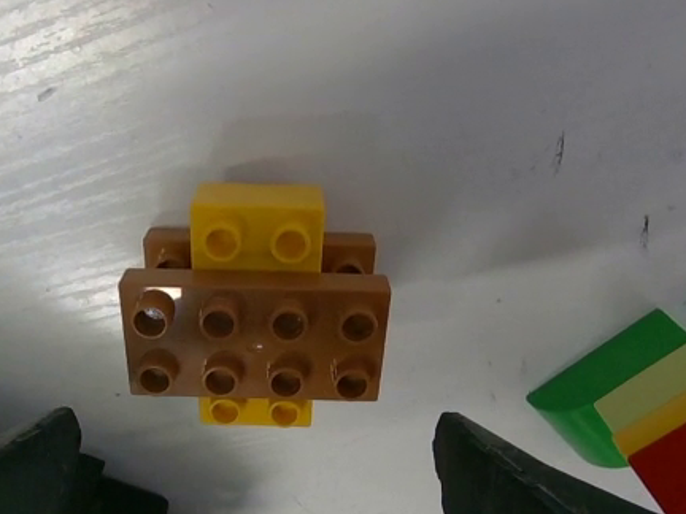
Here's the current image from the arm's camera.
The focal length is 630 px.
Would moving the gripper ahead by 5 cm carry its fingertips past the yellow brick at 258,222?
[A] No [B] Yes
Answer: B
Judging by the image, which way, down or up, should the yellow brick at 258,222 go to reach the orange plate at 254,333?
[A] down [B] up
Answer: A
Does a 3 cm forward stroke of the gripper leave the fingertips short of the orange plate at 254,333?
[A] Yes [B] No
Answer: B
